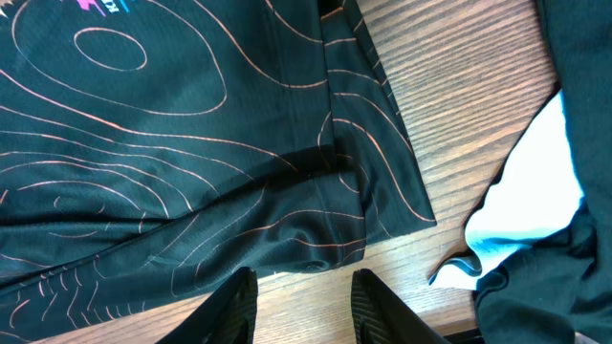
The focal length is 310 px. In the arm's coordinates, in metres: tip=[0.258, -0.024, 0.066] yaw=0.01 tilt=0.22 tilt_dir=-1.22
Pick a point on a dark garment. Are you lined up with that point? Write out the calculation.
Dark garment: pixel (207, 157)
Where the gripper would land: (293, 154)
Gap right in the picture ≈ -0.043 m
Gap up in the picture ≈ -0.002 m
Picture right, in the arm's axes = (cos(yaw), sin(yaw)) = (cos(0.01), sin(0.01)) = (1.000, 0.010)
Picture up, in the arm's axes = (-sin(yaw), cos(yaw)) = (-0.010, 1.000)
Move = gap right × picture right + gap up × picture up = -0.043 × (1.000, 0.010) + (-0.002) × (-0.010, 1.000) = (-0.043, -0.002) m
Goal = tip + move = (0.258, -0.024) + (-0.043, -0.002) = (0.215, -0.026) m
Distance to move = √((-0.043)² + (-0.002)²) = 0.043 m
Lined up (within 0.02 m)? 0.043 ≥ 0.02, so no
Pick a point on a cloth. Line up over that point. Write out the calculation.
Cloth: pixel (534, 199)
Where the gripper would land: (293, 154)
Gap right in the picture ≈ 0.138 m
Gap up in the picture ≈ -0.034 m
Picture right, in the arm's axes = (cos(yaw), sin(yaw)) = (cos(0.01), sin(0.01)) = (1.000, 0.010)
Picture up, in the arm's axes = (-sin(yaw), cos(yaw)) = (-0.010, 1.000)
Move = gap right × picture right + gap up × picture up = 0.138 × (1.000, 0.010) + (-0.034) × (-0.010, 1.000) = (0.138, -0.033) m
Goal = tip + move = (0.258, -0.024) + (0.138, -0.033) = (0.396, -0.057) m
Distance to move = √(0.138² + (-0.033)²) = 0.142 m
Lined up to begin with (within 0.02 m)? 0.142 ≥ 0.02, so no
